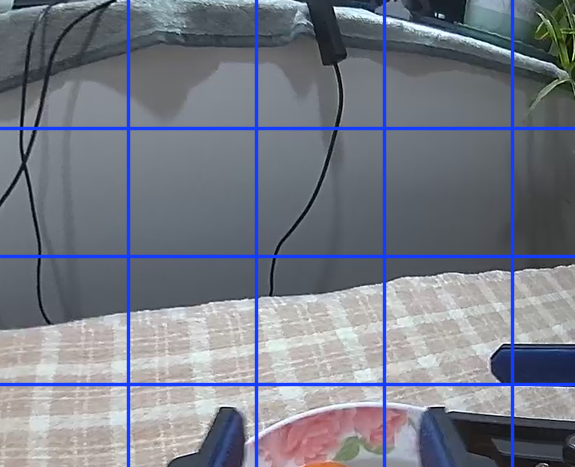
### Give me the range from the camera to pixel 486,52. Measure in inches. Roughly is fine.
16

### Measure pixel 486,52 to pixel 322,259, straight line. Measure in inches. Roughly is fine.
12

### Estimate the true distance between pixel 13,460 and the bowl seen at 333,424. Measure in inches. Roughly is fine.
7

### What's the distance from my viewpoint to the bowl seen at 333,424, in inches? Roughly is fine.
8

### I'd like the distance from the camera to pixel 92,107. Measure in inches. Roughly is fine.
14

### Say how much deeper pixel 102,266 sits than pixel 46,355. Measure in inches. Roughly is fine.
8

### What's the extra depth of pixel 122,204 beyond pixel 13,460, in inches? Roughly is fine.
9

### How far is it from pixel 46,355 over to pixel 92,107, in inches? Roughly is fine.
8

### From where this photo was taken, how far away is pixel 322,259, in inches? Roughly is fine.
20

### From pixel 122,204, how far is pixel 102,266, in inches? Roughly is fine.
3

